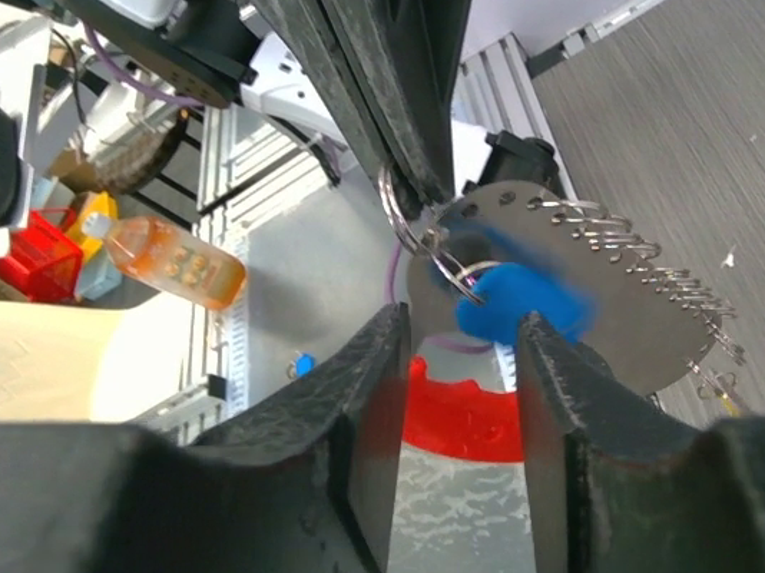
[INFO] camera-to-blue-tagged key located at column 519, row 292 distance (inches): 5.8
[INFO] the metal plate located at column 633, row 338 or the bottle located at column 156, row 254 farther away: bottle
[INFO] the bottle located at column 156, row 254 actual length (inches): 8.0
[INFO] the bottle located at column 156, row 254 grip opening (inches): 3.0
